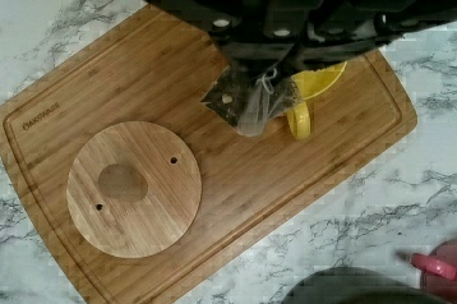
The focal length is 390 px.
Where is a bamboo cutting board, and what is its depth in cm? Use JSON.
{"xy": [107, 82], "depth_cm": 45.9}
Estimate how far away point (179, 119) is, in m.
0.443
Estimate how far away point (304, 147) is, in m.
0.426
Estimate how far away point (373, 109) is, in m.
0.426
